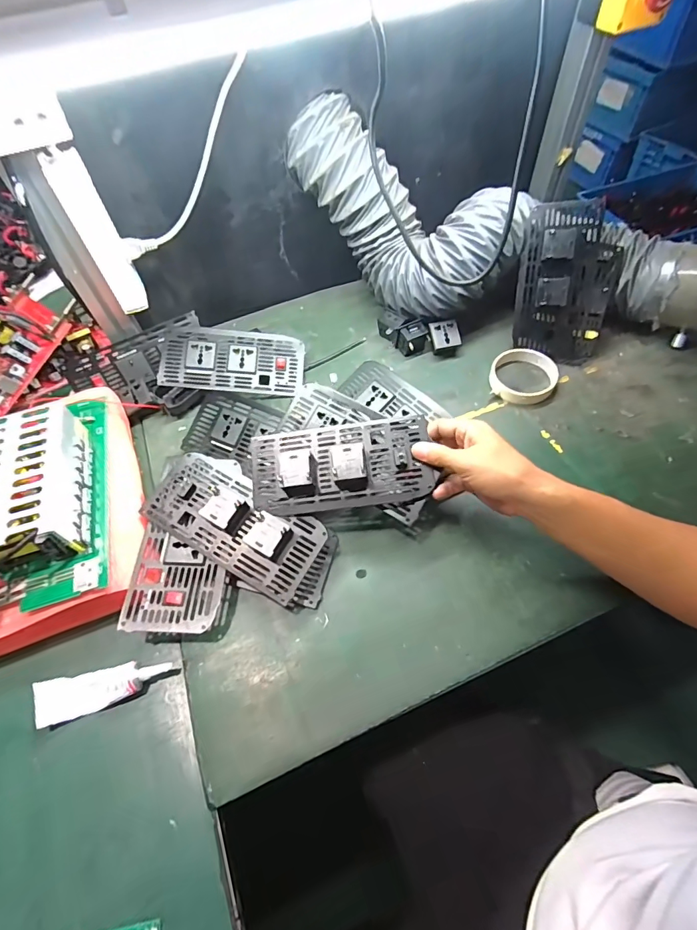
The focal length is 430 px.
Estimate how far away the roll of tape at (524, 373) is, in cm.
57.3
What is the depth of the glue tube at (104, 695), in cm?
40.5
